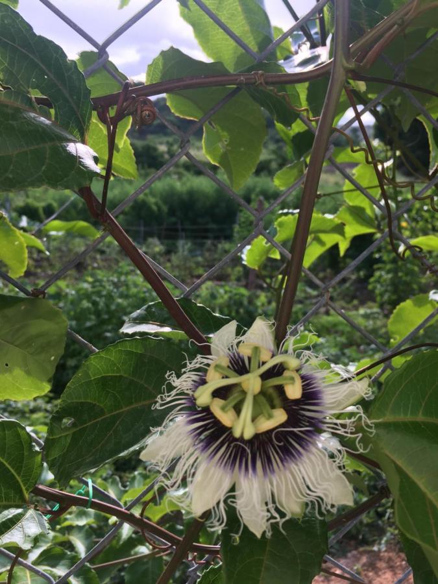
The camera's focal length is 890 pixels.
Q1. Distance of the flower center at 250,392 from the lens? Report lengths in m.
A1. Roughly 0.262 m.

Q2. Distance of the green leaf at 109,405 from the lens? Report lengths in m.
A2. Roughly 0.301 m.

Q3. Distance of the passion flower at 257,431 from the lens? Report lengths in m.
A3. Roughly 0.267 m.

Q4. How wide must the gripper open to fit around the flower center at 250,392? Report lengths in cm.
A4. That'd be about 3.1 cm.

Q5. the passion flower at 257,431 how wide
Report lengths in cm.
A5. Best guess: 7.0 cm.

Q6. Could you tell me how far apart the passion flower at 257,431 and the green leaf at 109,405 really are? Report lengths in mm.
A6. That's roughly 60 mm.

